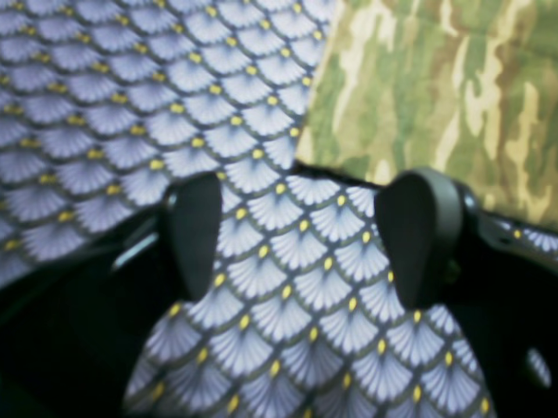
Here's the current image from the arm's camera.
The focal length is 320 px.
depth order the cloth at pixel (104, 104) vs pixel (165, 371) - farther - the cloth at pixel (104, 104)
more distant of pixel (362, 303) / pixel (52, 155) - pixel (52, 155)
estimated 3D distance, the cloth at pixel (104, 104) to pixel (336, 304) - 193 mm
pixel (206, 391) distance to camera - 165 mm
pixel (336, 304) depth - 177 mm
